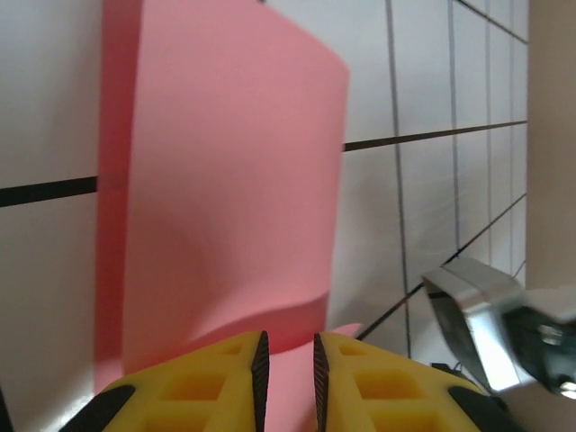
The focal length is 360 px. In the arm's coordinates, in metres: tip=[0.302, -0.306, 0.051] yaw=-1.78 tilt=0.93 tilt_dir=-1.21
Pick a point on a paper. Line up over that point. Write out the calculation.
Paper: at (225, 180)
Where the gripper would land: (207, 319)
Gap right in the picture: about 0.005 m
Gap up in the picture: about 0.047 m
Picture right, in the arm's axes = (cos(yaw), sin(yaw)) = (cos(-1.78), sin(-1.78)) = (-0.208, -0.978)
Picture up, in the arm's axes = (-sin(yaw), cos(yaw)) = (0.978, -0.208)
Move = gap right * picture right + gap up * picture up = 0.005 * (-0.208, -0.978) + 0.047 * (0.978, -0.208) = (0.045, -0.015) m
New position = tip + move = (0.302, -0.306) + (0.045, -0.015) = (0.347, -0.321) m
Distance to move = sqrt(0.045^2 + (-0.015)^2) = 0.047 m
Lined up before moving (within 0.02 m)? 0.047 >= 0.02, so no
